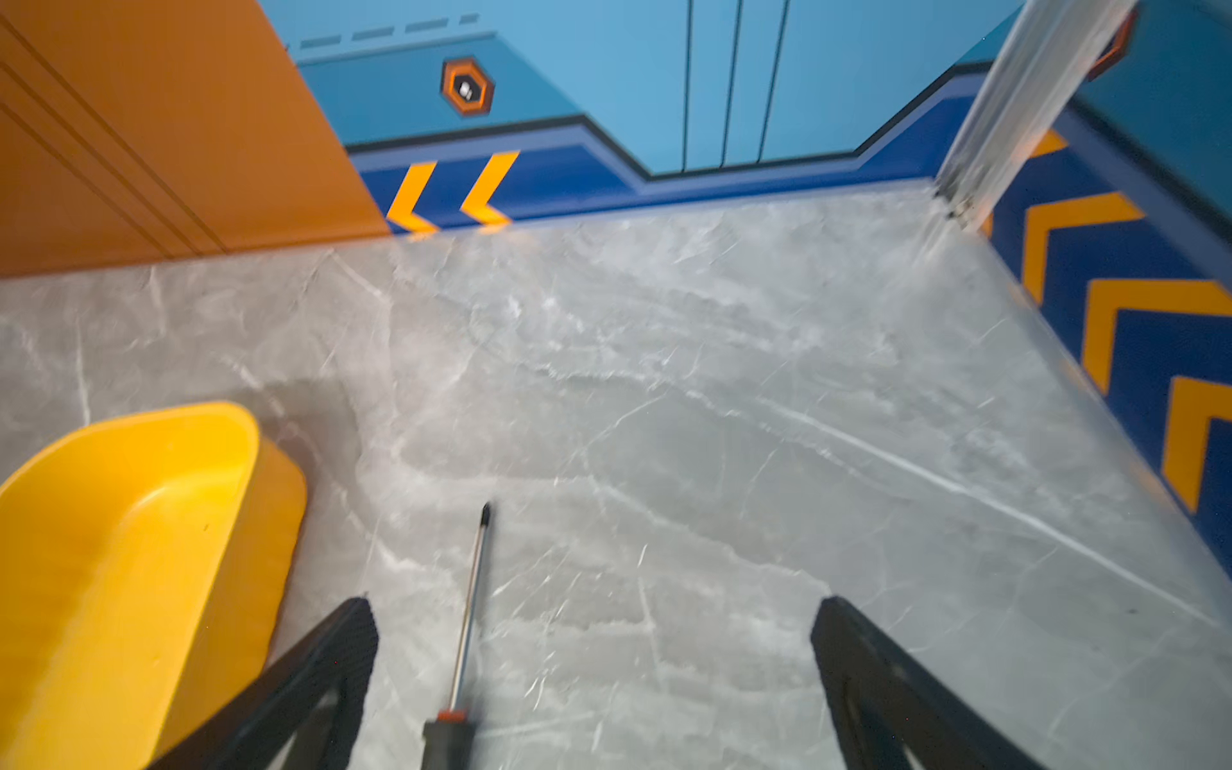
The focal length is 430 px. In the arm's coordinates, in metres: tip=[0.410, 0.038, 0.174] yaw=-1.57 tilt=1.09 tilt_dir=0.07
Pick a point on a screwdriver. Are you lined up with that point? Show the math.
Screwdriver: pixel (446, 733)
Going straight down, the gripper lands at: (639, 668)
Gap right in the picture ≈ -0.092 m
Gap up in the picture ≈ -0.025 m
Picture right, in the arm's axes = (cos(yaw), sin(yaw)) = (cos(-1.57), sin(-1.57)) = (0.001, -1.000)
Picture up, in the arm's axes = (-sin(yaw), cos(yaw)) = (1.000, 0.001)
Move = gap right × picture right + gap up × picture up = -0.092 × (0.001, -1.000) + (-0.025) × (1.000, 0.001) = (-0.025, 0.092) m
Goal = tip + move = (0.410, 0.038) + (-0.025, 0.092) = (0.385, 0.130) m
Length of the move = √((-0.025)² + 0.092²) = 0.095 m
Lined up (within 0.02 m)? 0.095 ≥ 0.02, so no
